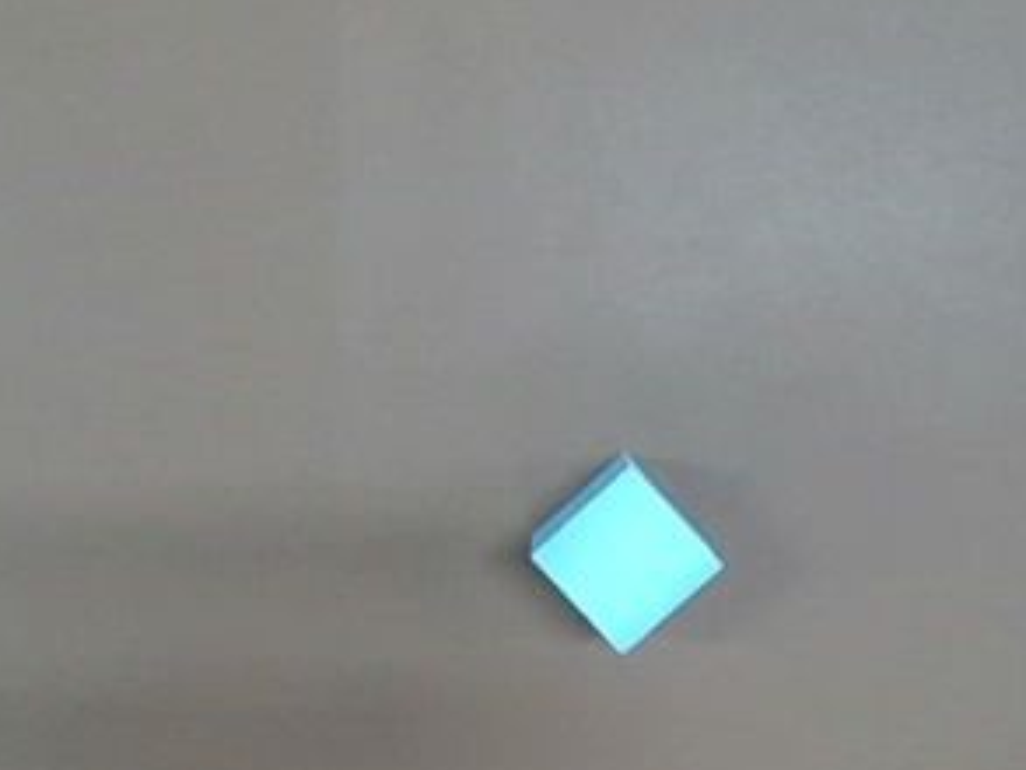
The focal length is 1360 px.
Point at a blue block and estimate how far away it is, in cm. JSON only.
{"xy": [621, 554], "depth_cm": 59.1}
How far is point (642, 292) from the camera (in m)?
0.631
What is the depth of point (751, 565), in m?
0.647
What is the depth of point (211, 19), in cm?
62.1
